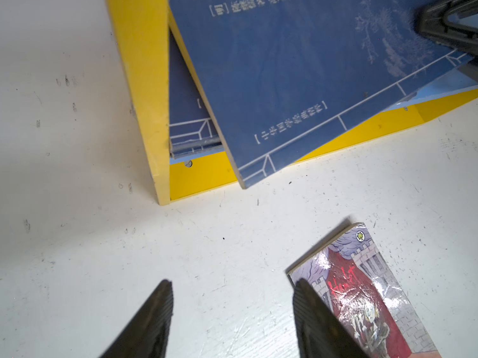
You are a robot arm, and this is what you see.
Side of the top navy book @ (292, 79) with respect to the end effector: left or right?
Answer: right
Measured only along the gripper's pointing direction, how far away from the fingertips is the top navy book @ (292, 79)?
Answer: 72 millimetres
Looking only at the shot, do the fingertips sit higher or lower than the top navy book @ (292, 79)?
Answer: lower
